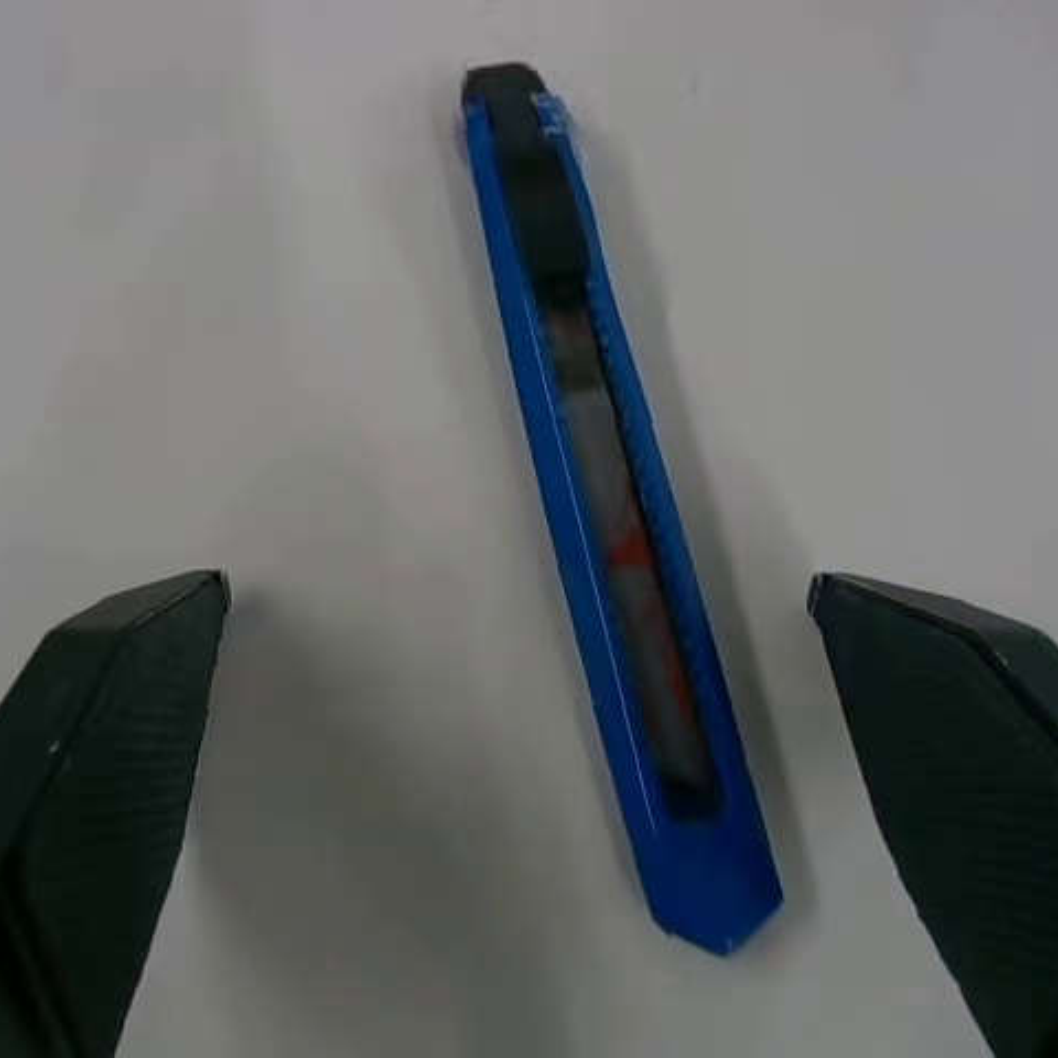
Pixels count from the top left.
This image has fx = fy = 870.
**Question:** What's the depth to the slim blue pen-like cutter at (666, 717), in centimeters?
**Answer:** 10.1 centimeters.

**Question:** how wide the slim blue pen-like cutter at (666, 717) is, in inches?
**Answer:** 0.6 inches.

